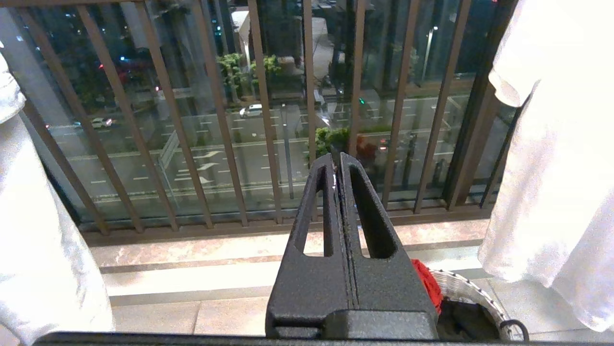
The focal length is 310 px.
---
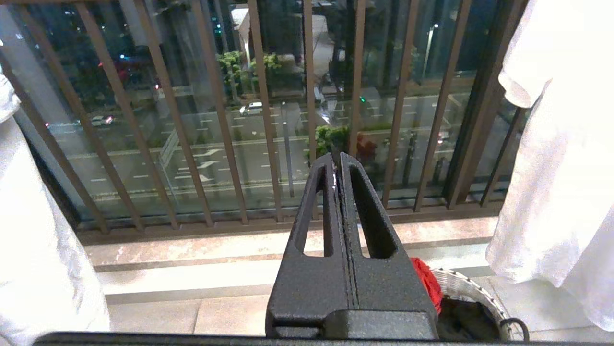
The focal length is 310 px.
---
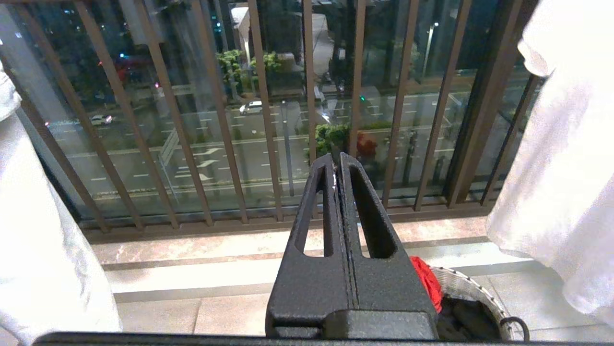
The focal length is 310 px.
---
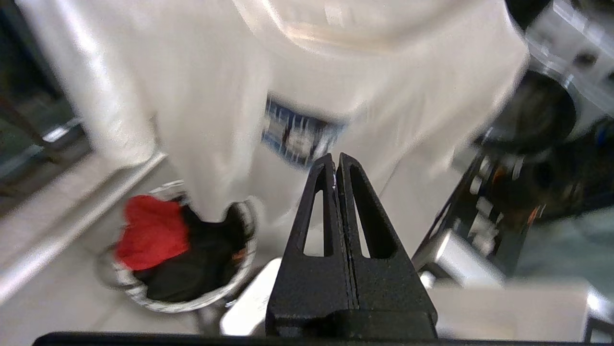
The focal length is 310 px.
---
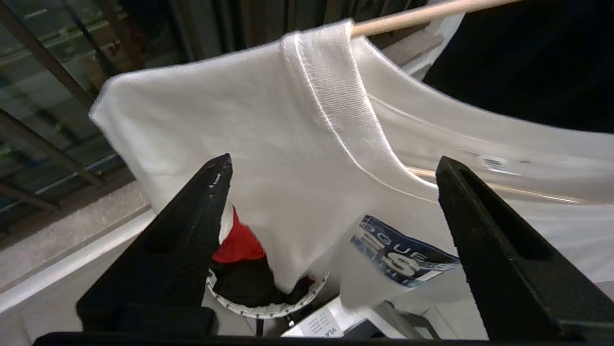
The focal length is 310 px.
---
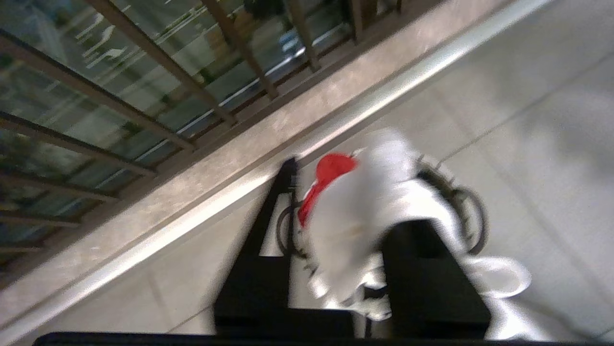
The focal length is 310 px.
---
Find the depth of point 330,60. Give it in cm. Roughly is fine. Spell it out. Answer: Eighty-five centimetres
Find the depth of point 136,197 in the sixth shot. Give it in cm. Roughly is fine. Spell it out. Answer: Ninety-four centimetres
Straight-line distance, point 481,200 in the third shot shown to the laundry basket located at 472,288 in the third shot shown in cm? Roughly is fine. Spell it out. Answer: Forty-four centimetres
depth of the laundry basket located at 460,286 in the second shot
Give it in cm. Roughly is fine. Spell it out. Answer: Ninety-one centimetres
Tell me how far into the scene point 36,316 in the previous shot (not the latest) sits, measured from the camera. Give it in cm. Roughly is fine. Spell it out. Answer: One hundred two centimetres
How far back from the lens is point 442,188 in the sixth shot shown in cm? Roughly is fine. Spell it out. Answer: Seventy-one centimetres
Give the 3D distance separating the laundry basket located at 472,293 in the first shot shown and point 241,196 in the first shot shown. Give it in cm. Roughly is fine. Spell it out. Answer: Eighty-one centimetres
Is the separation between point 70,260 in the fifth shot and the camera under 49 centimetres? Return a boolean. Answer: False
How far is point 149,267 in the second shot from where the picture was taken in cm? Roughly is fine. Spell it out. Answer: One hundred twenty-four centimetres
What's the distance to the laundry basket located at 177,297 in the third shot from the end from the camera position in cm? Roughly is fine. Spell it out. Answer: Eighty-three centimetres
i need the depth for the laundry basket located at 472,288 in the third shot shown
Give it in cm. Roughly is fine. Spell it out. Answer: Eighty-nine centimetres
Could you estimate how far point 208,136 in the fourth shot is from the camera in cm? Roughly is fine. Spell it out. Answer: Forty-seven centimetres
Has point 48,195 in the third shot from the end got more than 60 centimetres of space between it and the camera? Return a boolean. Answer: True
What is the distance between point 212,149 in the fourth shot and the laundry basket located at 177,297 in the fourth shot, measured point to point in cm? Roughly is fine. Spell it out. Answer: Fifty-three centimetres
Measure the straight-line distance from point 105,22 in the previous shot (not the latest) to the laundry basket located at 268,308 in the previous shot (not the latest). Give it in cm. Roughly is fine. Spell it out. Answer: Seventy-four centimetres
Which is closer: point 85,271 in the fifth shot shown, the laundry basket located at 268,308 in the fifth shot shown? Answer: The laundry basket located at 268,308 in the fifth shot shown
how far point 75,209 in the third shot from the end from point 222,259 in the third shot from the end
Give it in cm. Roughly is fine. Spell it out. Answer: Forty-eight centimetres
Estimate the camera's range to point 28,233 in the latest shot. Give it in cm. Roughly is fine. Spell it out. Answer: Ninety centimetres
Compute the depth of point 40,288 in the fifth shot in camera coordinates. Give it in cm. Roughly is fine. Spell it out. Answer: One hundred two centimetres
